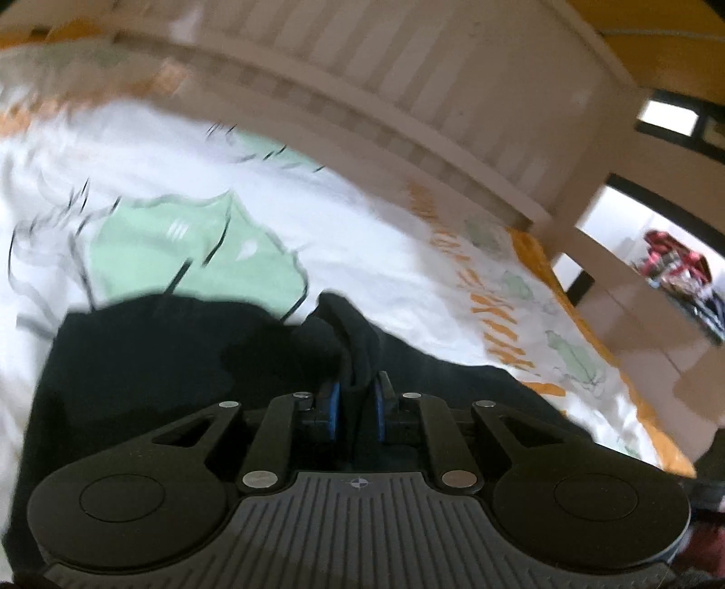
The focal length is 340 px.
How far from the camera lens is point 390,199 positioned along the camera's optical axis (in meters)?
0.753

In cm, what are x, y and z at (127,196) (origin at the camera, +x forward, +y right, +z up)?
(27.7, -23.8, 11.0)

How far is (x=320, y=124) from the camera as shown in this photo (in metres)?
0.870

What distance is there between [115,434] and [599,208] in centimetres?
137.7

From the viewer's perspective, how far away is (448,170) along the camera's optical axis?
1.019 metres

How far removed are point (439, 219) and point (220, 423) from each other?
32.99 inches

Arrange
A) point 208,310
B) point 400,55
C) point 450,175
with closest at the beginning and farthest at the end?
point 208,310 < point 400,55 < point 450,175

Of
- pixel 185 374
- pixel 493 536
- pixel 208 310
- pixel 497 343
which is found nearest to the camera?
pixel 493 536

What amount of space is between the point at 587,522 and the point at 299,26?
111.2 centimetres

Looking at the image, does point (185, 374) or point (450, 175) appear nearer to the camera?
point (185, 374)

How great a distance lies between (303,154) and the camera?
679 millimetres

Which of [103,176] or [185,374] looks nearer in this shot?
[185,374]

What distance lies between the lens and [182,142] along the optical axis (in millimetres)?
444

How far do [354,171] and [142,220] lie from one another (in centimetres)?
58.4

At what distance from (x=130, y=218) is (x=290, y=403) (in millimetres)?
272

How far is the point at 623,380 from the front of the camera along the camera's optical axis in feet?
1.752

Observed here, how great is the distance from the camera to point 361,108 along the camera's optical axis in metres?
0.870

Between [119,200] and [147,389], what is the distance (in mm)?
237

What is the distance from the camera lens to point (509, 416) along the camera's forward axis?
0.284 feet

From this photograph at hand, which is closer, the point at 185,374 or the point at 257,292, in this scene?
the point at 185,374

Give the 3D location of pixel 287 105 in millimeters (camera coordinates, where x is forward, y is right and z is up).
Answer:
(845, -204, 572)

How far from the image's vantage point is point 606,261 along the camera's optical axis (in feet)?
2.766

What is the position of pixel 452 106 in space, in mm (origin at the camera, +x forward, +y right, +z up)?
(906, 300, 620)
